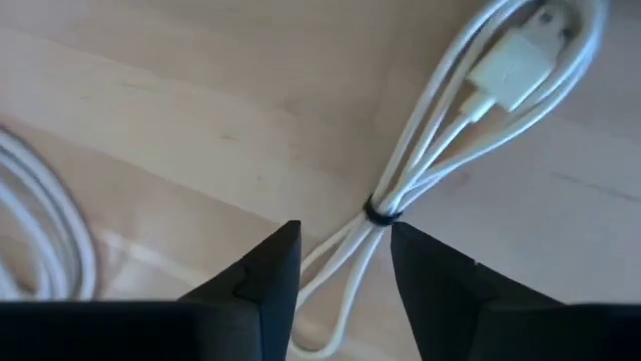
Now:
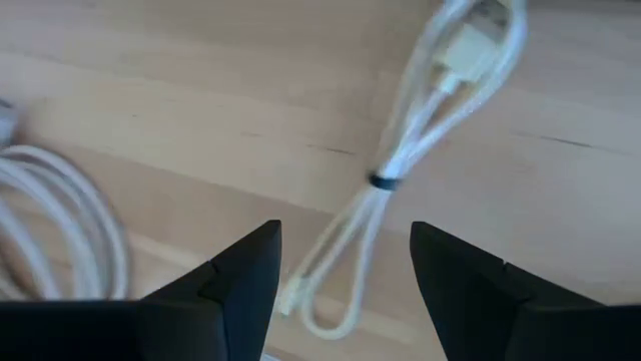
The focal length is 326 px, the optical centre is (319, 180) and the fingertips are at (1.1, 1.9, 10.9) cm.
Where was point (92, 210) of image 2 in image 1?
[51, 197]
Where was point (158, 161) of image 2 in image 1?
[121, 155]
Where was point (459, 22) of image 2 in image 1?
[506, 26]
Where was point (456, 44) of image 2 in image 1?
[497, 58]
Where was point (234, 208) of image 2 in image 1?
[209, 216]
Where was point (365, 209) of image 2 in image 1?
[357, 240]
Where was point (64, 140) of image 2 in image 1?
[13, 117]
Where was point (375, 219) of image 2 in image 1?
[367, 251]
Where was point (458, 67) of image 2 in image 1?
[494, 88]
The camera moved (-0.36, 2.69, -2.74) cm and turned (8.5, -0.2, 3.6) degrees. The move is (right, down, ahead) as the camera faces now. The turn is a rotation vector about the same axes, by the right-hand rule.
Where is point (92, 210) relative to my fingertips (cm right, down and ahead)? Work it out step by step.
Same point in image 1: (51, 197)
Lens distortion: small
Without the rotation = (51, 197) rotated by (-8.5, 0.2, -3.6) degrees = (50, 263)
Parallax in y = 263 - 210 = 53 px
Pixels from centre = 263 - 180 = 83 px
Depth = (focal length * move down - pixels from centre * move ahead) / parallax = (326 * 2.69 - 83 * (-2.74)) / 53 = (876.94 - (-227.42)) / 53 = 1104.36 / 53 = 20.8 cm
Right of the camera = (x - centre x) * depth / focal length = (92 - 319) * 20.8 / 326 = -14.5 cm
Down from the camera = (y - centre y) * depth / focal length = (210 - 180) * 20.8 / 326 = 1.9 cm
Offset = (right, down, depth) - fingertips = (-14.5, 1.9, 20.8) - (1.1, 1.9, 10.9) = (-15.6, 0.0, 9.9) cm
If I closed now, would that point be between the fingertips? no
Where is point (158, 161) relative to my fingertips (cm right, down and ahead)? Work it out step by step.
Same point in image 1: (121, 155)
Lens distortion: small
Without the rotation = (121, 155) rotated by (-8.5, 0.2, -3.6) degrees = (122, 216)
Parallax in y = 216 - 161 = 55 px
Pixels from centre = 216 - 180 = 36 px
Depth = (focal length * move down - pixels from centre * move ahead) / parallax = (326 * 2.69 - 36 * (-2.74)) / 55 = (876.94 - (-98.64)) / 55 = 975.58 / 55 = 17.7 cm
Right of the camera = (x - centre x) * depth / focal length = (158 - 319) * 17.7 / 326 = -8.7 cm
Down from the camera = (y - centre y) * depth / focal length = (161 - 180) * 17.7 / 326 = -1.0 cm
Offset = (right, down, depth) - fingertips = (-8.7, -1.0, 17.7) - (1.1, 1.9, 10.9) = (-9.8, -2.9, 6.8) cm
If I closed now, would that point be between the fingertips? no
